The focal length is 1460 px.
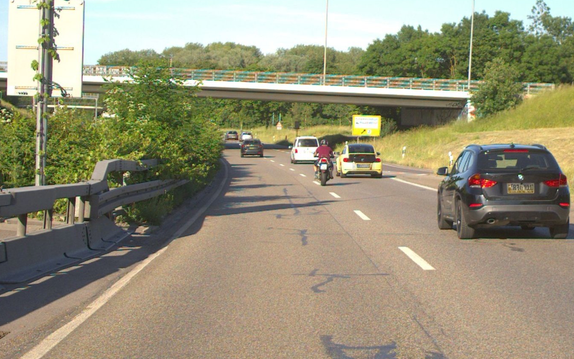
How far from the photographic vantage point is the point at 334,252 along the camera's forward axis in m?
20.3

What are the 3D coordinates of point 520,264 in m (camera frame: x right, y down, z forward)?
(2.93, 1.06, 18.24)

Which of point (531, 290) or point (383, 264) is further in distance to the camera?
point (383, 264)

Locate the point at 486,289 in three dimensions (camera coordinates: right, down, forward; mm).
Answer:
(2075, 1137, 15125)

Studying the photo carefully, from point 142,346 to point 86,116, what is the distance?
19582 millimetres

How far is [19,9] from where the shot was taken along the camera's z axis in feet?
83.4

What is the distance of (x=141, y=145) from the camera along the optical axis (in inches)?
1125

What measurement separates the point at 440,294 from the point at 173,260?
5.09 m

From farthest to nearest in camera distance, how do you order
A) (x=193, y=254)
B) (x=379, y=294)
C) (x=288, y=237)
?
(x=288, y=237) → (x=193, y=254) → (x=379, y=294)

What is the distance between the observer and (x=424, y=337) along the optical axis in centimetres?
1130

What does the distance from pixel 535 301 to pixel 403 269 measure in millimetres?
3508

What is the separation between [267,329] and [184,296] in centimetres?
255

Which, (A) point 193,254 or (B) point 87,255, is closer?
(B) point 87,255

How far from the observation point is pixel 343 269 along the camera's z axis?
57.7ft

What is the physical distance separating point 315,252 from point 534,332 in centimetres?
887

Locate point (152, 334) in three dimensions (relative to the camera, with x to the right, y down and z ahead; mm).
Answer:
(-1060, 1214, 11510)

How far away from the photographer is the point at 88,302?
13831 millimetres

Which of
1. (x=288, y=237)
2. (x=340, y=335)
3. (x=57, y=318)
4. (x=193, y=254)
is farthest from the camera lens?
(x=288, y=237)

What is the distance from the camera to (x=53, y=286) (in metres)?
14.8

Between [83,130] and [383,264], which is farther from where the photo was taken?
[83,130]

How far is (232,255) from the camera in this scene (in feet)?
64.0

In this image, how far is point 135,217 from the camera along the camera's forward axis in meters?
25.6

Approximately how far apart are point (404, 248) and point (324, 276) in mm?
4750
